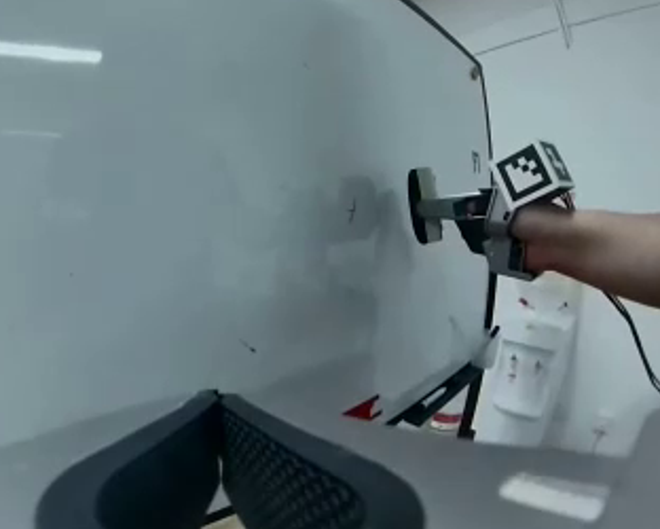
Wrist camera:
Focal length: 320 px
<question>How far into the scene is point (265, 43), counting from the camera?</question>
<answer>35.5 cm</answer>
<question>In this image, which is closer: point (320, 381) or point (394, 250)?</question>
<answer>point (320, 381)</answer>
<question>whether point (381, 26) is farther from the viewer than point (303, 206)</question>
<answer>yes</answer>
<question>Report the depth value at point (390, 161).</question>
<answer>57.0 cm</answer>
<question>what is distance between point (265, 43) and point (394, 250)</question>
<answer>39.9 cm</answer>
<question>What's the distance from my viewpoint to point (113, 166)?</question>
<answer>23.8 cm</answer>
